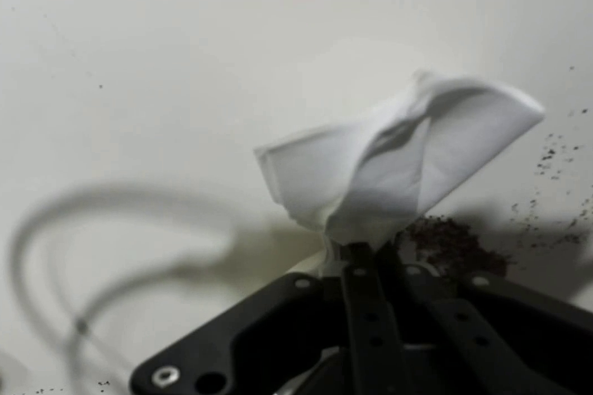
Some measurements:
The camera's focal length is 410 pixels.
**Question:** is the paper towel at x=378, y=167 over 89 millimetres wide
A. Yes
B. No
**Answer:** B

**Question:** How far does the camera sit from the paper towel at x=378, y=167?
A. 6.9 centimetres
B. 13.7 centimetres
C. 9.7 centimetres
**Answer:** B

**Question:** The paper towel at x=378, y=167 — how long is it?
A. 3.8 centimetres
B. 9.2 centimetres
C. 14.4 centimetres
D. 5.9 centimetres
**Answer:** B

